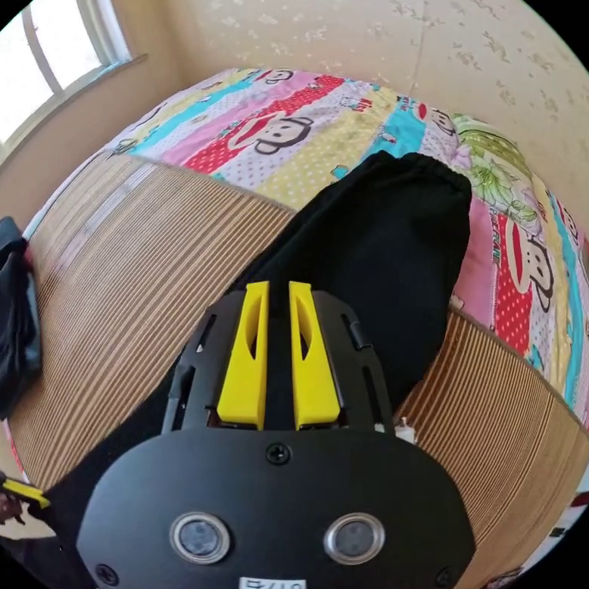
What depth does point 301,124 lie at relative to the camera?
425 mm

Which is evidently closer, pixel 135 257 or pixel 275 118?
pixel 135 257

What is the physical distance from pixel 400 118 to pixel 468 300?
560 millimetres

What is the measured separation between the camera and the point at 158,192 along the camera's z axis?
1.159 ft

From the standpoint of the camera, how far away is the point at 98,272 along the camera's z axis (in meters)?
0.29

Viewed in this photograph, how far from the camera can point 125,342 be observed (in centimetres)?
24.9

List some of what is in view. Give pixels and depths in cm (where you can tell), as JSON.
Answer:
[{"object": "colourful cartoon quilt", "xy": [278, 125], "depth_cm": 42.6}, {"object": "pants", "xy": [384, 238]}, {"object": "mat", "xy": [134, 252], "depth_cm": 30.2}]

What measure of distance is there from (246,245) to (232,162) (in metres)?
0.22

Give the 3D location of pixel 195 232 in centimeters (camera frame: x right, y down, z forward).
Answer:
(-16.0, -10.0, 30.9)

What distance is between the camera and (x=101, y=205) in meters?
0.36

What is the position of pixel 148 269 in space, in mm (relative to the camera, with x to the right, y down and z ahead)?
(-237, -40, 290)

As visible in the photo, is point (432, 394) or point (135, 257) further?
point (135, 257)

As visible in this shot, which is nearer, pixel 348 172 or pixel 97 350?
pixel 97 350

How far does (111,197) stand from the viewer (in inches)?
14.41

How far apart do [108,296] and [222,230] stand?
23.2cm

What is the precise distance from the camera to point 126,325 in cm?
25.8

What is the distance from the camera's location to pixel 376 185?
1.005 feet

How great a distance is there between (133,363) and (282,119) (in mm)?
624
